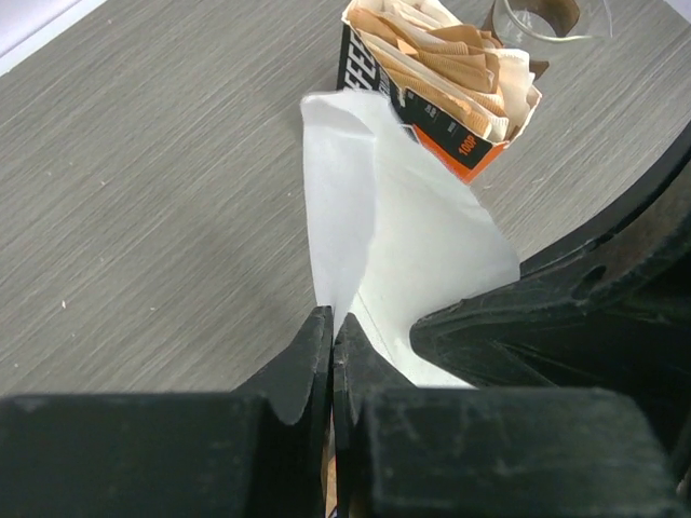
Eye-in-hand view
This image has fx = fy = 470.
From the camera's point of view, is the point at (x=446, y=351) more than 0.082 m away? (Y/N) Y
Are the camera and the point at (x=650, y=186) less than 0.2 m apart? (Y/N) Y
need distance the point at (x=650, y=186) to the point at (x=585, y=179) about 0.384 m
Between the point at (x=585, y=179) and the point at (x=526, y=411), which is further from where the shot was taken? the point at (x=585, y=179)
So how far away from us is the point at (x=174, y=384) in this picture? about 0.388 m
Is the point at (x=282, y=35) in excess of 0.3 m from the lens? (Y/N) Y
Camera-to-point at (x=44, y=251) range? about 0.402 m
